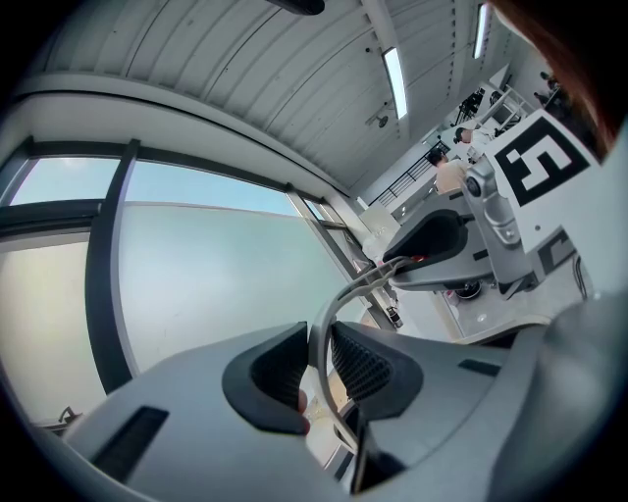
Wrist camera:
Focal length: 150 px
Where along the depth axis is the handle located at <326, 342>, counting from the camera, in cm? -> about 9.2cm
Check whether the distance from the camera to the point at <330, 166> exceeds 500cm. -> no
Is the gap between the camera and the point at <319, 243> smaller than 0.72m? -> no
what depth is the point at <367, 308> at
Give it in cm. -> about 141.5cm
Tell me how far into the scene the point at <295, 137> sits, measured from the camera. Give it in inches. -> about 64.5in
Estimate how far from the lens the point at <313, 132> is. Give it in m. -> about 1.694m
